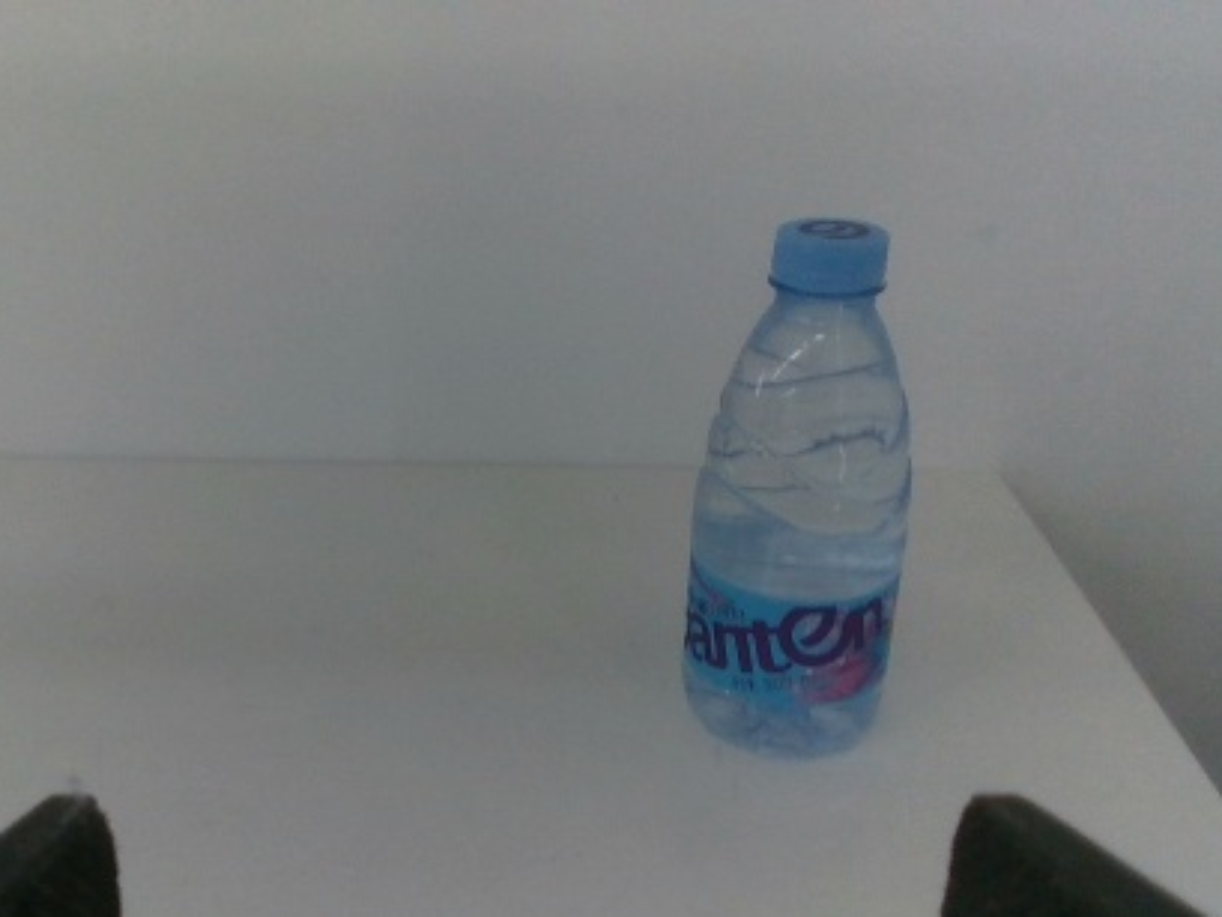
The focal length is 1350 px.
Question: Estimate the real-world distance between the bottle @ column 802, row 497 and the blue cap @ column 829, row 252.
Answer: Roughly 7.3 cm

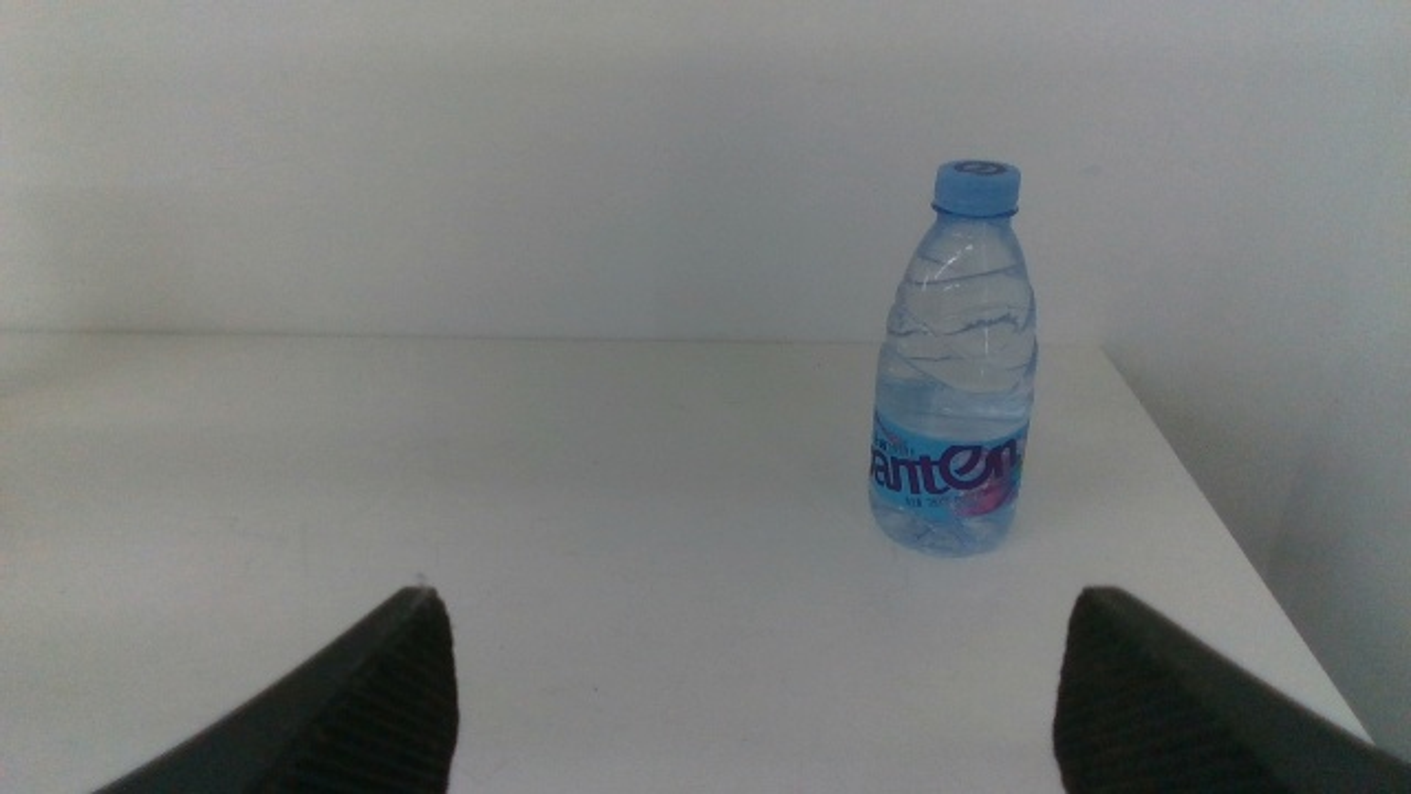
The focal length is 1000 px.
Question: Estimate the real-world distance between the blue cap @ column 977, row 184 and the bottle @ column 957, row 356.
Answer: Roughly 6.9 cm

